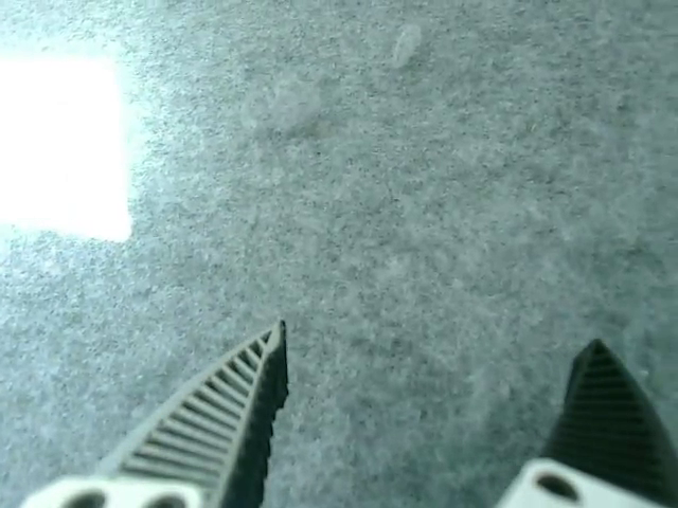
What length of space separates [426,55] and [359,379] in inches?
6.74

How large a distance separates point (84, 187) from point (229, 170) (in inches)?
3.01

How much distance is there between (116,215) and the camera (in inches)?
9.09

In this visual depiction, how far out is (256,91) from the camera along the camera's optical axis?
257 mm

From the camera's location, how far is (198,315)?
198 millimetres

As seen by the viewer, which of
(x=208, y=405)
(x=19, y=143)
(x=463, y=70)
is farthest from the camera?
(x=19, y=143)

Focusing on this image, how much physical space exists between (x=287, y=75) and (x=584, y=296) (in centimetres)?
18.3

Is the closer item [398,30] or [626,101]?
[626,101]

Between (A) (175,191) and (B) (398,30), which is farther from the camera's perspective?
(B) (398,30)

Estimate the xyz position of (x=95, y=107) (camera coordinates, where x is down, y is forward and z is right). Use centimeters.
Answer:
(-8.4, 27.2, -13.7)

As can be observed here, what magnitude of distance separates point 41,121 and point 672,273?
0.319m

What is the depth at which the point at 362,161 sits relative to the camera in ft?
0.730

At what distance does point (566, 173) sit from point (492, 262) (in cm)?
5.4

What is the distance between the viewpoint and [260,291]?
19.8cm

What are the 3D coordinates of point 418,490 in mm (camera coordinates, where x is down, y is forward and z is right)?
(75, 154, 26)

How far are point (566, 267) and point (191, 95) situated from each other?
208mm

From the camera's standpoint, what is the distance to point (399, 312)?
0.184 meters

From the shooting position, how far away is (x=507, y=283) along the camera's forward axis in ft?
0.599

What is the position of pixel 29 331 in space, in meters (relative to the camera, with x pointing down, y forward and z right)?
(0.033, 0.208, -0.133)

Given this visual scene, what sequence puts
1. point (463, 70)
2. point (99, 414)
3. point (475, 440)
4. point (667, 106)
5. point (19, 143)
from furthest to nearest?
point (19, 143) → point (463, 70) → point (667, 106) → point (99, 414) → point (475, 440)

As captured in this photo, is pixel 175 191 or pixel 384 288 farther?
pixel 175 191

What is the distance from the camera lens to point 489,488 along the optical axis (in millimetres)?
151

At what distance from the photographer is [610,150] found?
20.4 cm
